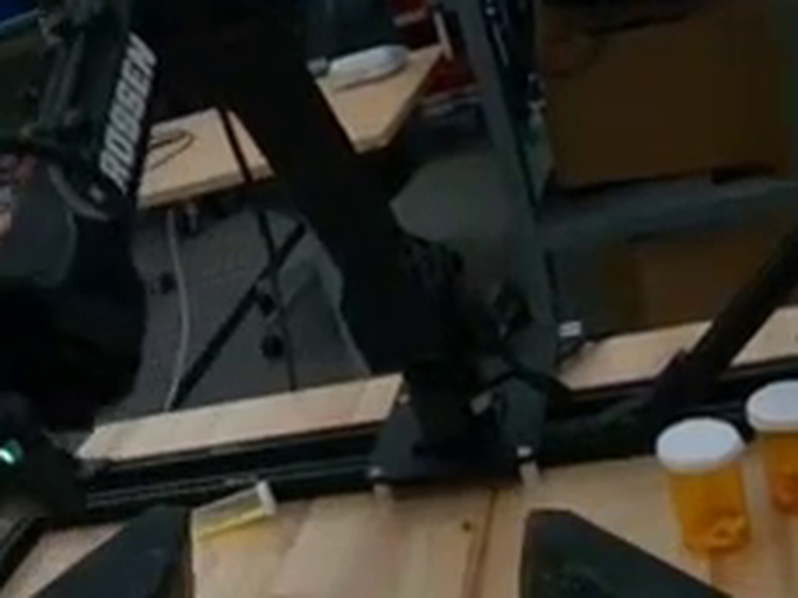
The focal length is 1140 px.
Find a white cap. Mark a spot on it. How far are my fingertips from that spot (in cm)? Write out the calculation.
Where the fingertips would meet: pixel (374, 571), depth ~ 11.0 cm
White cap: pixel (701, 445), depth ~ 65.3 cm
Forward = object depth - fingertip depth = 65.3 - 11.0 = 54.3 cm
Right of the fingertips ~ 23.9 cm
Down from the fingertips ~ 2.3 cm
Distance = sqrt(forward**2 + right**2 + down**2) = sqrt(54.3**2 + 23.9**2 + 2.3**2) = 59.4 cm
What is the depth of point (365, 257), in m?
0.724
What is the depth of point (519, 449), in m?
0.786
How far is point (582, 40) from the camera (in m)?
2.327
